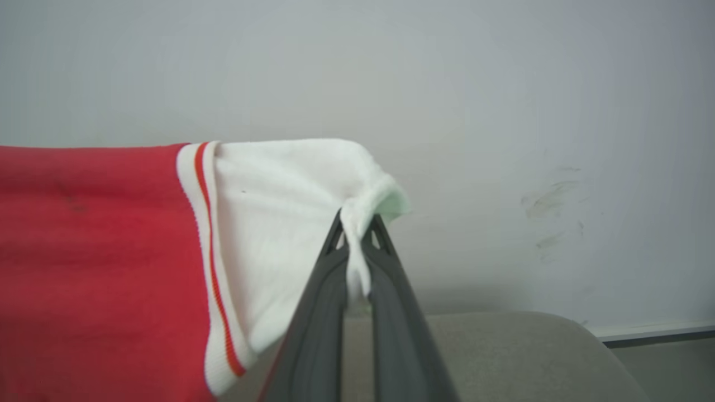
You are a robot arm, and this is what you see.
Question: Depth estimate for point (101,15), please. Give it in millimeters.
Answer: 328 millimeters from the camera.

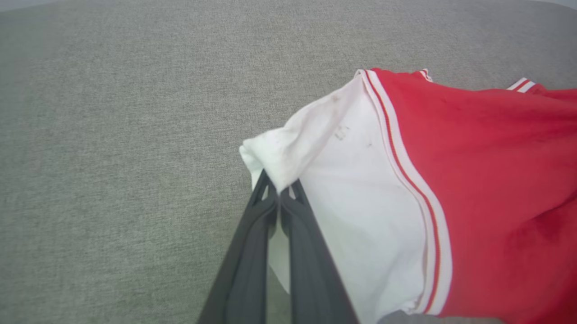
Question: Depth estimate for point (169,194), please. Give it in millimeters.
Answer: 152 millimeters from the camera.

